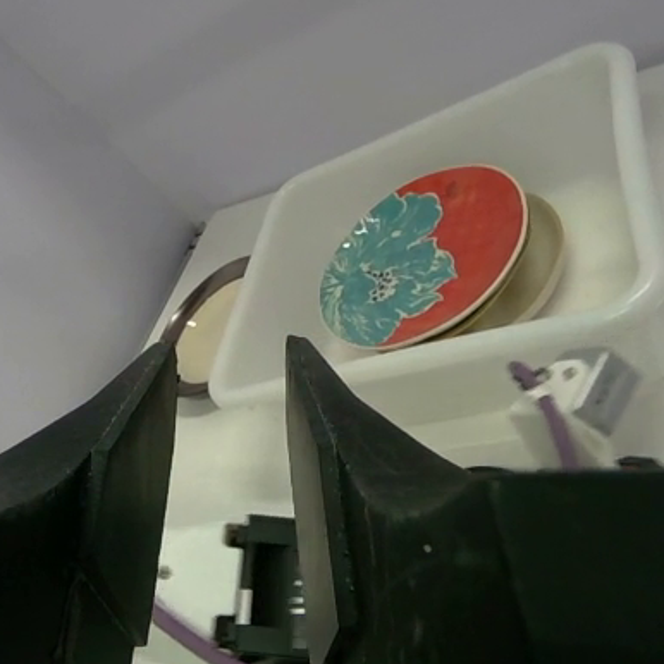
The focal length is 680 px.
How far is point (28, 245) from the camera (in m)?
0.990
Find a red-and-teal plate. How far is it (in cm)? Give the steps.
Location: (436, 246)
Edges: (344, 339), (508, 175)
Apparent size = √((508 - 344)² + (339 - 175)²) = 232 px
Actual size ≈ 20.2 cm
Distance = focal length · actual size / apparent size = 680 · 20.2 / 232 = 59.2 cm
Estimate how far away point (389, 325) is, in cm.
58.2
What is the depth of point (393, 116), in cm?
90.3
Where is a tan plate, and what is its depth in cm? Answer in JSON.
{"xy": [532, 284], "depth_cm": 56.1}
